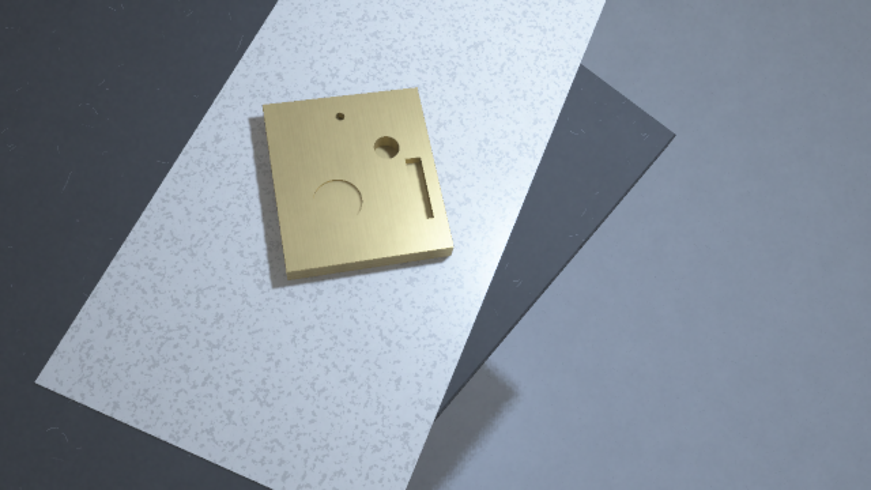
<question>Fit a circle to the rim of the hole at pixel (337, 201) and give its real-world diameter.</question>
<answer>48 millimeters</answer>
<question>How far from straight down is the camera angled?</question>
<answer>23°</answer>
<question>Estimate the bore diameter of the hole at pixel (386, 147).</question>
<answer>26 millimeters</answer>
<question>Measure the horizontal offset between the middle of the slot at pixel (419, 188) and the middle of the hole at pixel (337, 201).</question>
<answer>81 millimeters</answer>
